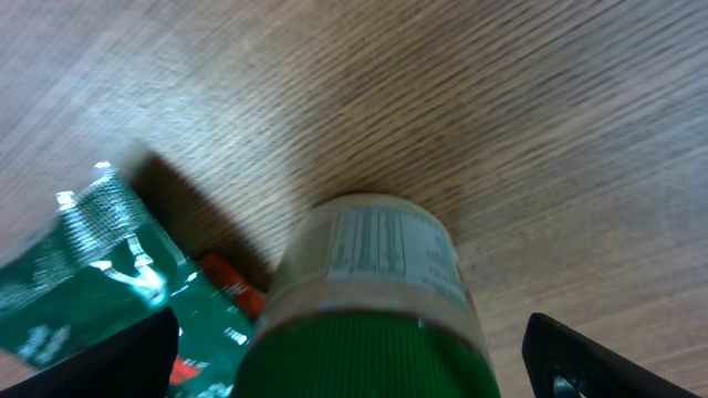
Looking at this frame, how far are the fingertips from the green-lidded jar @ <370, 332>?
About 0.023 m.
